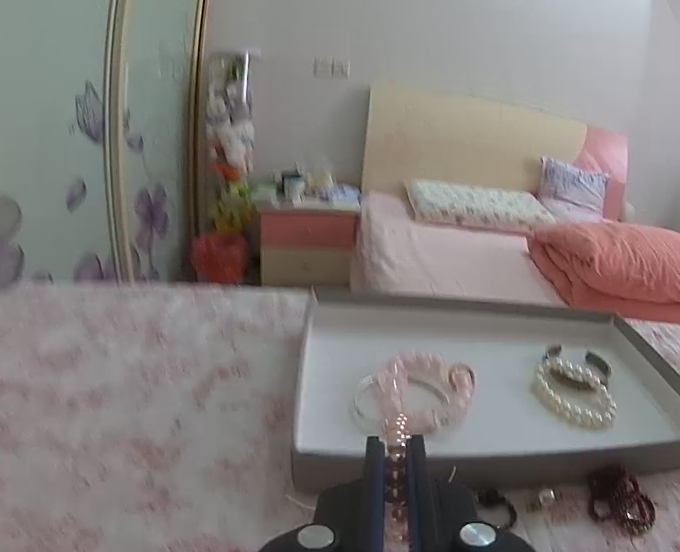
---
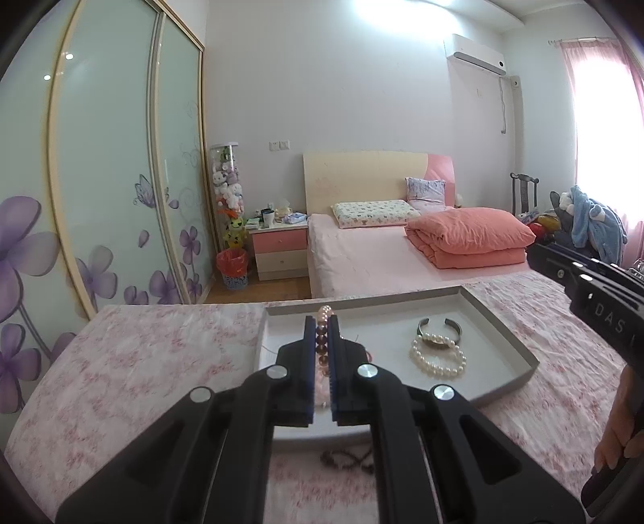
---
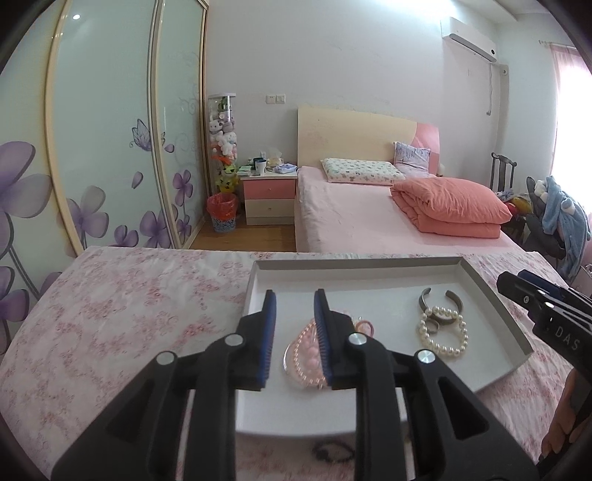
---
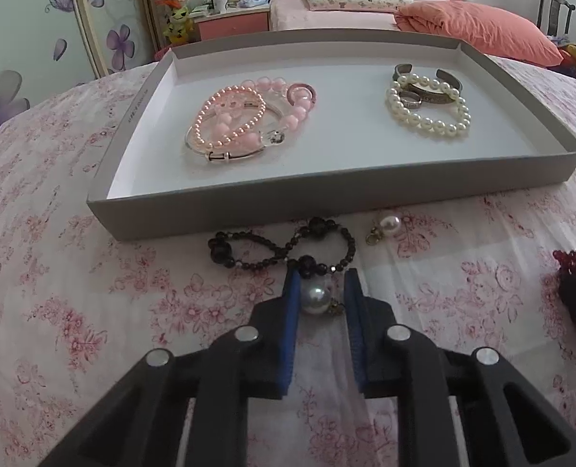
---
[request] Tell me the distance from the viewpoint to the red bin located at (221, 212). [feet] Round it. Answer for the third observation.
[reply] 6 feet.
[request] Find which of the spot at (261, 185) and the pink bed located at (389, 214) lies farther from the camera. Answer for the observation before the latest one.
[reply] The spot at (261, 185).
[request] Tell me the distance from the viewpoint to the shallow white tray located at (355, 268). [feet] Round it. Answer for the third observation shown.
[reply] 1 foot.
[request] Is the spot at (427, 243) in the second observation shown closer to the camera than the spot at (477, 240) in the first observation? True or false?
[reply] True.
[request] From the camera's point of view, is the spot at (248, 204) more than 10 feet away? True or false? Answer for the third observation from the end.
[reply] False.
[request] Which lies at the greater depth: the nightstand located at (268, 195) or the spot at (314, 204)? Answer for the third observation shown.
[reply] The nightstand located at (268, 195).
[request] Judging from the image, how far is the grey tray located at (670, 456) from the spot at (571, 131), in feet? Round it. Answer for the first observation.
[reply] 8 feet.
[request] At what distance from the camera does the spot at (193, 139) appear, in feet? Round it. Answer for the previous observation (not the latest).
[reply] 5 feet.
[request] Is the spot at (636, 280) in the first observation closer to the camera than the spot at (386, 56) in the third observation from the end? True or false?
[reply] True.
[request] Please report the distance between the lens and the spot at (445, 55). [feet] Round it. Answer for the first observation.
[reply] 7 feet.
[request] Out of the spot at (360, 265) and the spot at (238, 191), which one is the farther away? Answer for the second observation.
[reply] The spot at (238, 191).
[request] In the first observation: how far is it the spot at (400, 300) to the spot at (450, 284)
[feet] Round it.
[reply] 3 feet.
